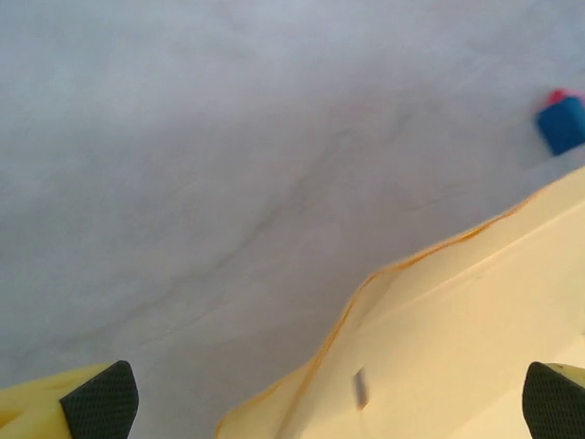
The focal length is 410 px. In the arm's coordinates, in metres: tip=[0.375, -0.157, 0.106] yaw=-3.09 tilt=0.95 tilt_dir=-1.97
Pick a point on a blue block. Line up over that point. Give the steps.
Blue block: at (565, 124)
Going straight down, the gripper lands at: (211, 387)
Error right in the picture ≈ 0.287 m
Error up in the picture ≈ 0.217 m
Picture right, in the arm's axes = (cos(yaw), sin(yaw)) = (cos(-3.09), sin(-3.09)) = (-0.999, -0.052)
Picture up, in the arm's axes = (-sin(yaw), cos(yaw)) = (0.052, -0.999)
Move = error right × picture right + error up × picture up = 0.287 × (-0.999, -0.052) + 0.217 × (0.052, -0.999) = (-0.275, -0.232) m
Target = tip + move = (0.375, -0.157) + (-0.275, -0.232) = (0.100, -0.389) m
Distance to move = √((-0.275)² + (-0.232)²) = 0.360 m
Lined up before moving (within 0.02 m)? 0.360 ≥ 0.02, so no
